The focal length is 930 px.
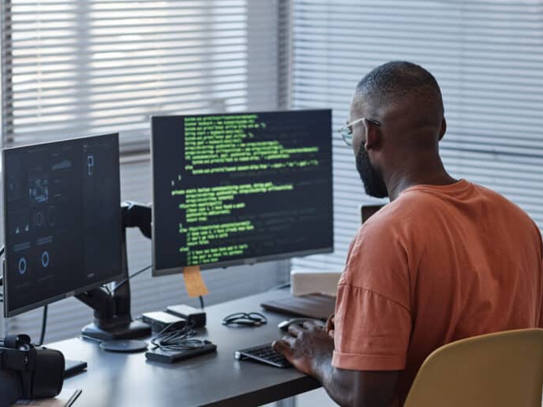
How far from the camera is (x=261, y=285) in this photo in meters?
3.92

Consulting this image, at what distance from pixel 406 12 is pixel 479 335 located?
1.98 metres

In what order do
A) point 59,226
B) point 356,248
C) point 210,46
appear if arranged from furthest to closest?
point 210,46, point 59,226, point 356,248

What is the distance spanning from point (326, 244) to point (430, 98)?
93 cm

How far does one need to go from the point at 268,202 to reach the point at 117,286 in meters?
0.51

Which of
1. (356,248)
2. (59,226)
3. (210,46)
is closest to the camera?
(356,248)

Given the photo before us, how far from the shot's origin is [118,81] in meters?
3.33

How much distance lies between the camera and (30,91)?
3.04 metres

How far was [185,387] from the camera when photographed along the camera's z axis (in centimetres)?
208

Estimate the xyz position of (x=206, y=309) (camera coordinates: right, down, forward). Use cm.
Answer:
(-20, 32, 278)

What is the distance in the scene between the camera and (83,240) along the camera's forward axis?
232 cm

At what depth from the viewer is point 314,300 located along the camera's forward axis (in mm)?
2794

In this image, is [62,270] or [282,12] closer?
[62,270]

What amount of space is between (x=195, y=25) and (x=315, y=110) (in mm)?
990

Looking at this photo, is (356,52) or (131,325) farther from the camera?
(356,52)

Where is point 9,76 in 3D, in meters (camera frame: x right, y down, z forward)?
(-0.84, -0.41, 2.98)

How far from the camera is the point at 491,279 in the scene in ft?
6.31

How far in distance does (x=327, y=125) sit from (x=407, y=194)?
2.99ft

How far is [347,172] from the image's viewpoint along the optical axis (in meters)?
3.74

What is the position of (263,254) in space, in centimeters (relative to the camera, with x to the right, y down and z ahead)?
(-2, 15, 274)

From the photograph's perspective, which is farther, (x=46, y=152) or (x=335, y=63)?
(x=335, y=63)

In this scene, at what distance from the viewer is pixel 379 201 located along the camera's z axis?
350cm

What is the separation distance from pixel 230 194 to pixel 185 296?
106 cm
